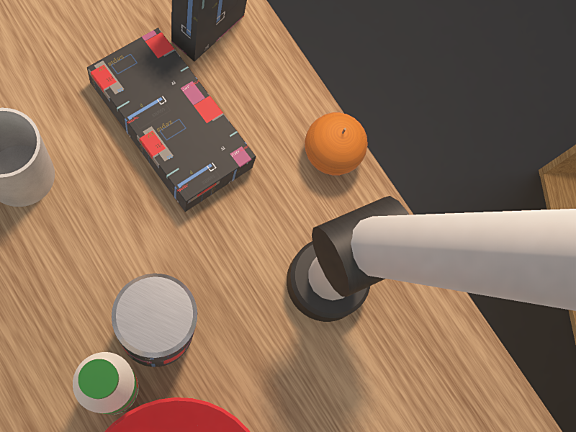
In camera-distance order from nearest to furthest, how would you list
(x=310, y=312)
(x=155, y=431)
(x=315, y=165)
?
(x=155, y=431) → (x=310, y=312) → (x=315, y=165)

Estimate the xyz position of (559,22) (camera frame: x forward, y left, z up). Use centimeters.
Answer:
(203.2, -77.5, 55.1)

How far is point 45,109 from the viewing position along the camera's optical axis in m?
0.77

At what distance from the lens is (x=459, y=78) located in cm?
192.7

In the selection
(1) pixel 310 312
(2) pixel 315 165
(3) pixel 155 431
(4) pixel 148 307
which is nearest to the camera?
(4) pixel 148 307

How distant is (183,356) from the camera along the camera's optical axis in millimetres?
721

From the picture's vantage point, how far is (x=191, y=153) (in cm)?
74.4

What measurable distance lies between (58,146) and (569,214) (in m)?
0.57

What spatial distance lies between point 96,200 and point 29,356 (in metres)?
0.17

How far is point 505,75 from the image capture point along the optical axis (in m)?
1.95

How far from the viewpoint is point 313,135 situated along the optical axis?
2.486ft

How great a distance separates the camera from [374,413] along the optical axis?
0.74 meters

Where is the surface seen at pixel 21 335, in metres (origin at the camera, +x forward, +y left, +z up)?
(0.701, 0.262, -0.118)

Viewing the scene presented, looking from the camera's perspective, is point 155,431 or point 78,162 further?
point 78,162

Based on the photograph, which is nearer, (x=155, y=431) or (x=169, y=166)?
(x=155, y=431)

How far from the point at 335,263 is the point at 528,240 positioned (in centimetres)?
25.3

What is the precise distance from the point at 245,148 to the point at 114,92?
0.492 feet

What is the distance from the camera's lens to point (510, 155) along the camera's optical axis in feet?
6.19

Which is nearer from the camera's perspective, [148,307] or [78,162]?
[148,307]

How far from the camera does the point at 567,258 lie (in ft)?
1.04

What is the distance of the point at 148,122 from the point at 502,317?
126.2 centimetres

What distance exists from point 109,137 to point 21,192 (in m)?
0.12

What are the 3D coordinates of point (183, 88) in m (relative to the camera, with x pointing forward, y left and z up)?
(0.762, 0.112, 0.136)
